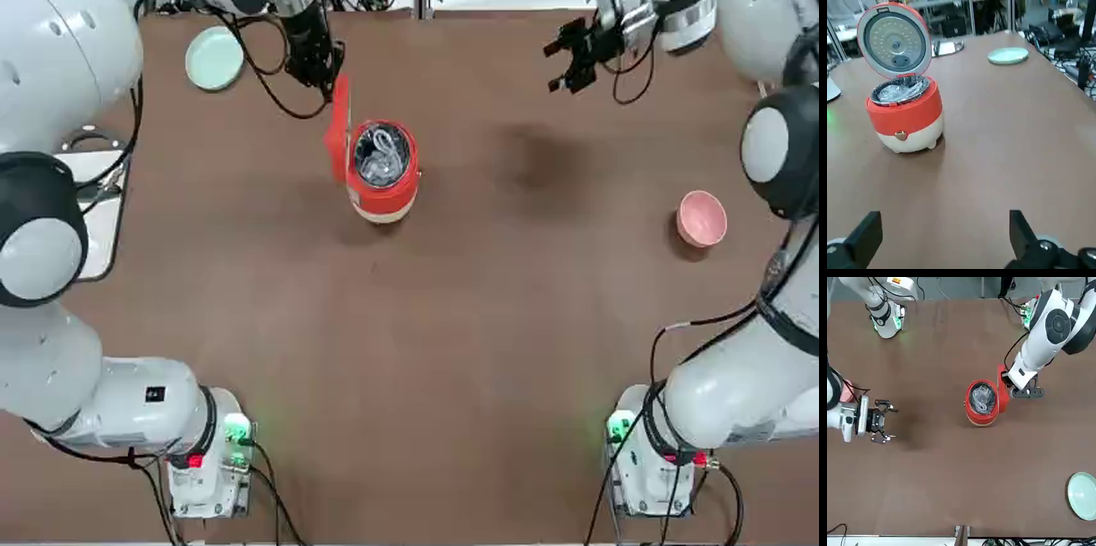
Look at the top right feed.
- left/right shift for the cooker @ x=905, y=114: left by 10.7 cm
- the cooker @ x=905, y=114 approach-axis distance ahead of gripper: 31.4 cm
